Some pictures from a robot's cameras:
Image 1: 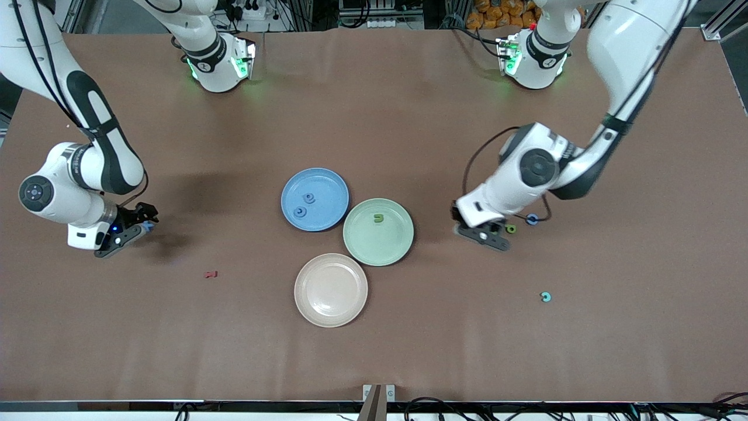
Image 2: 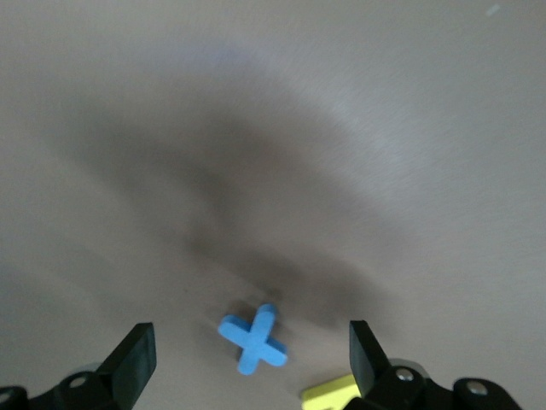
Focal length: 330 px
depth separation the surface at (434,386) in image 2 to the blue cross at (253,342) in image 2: 6.4 cm
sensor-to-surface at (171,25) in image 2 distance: 14.2 cm
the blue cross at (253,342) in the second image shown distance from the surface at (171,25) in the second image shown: 15.5 cm
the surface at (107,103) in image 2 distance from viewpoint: 15.1 cm
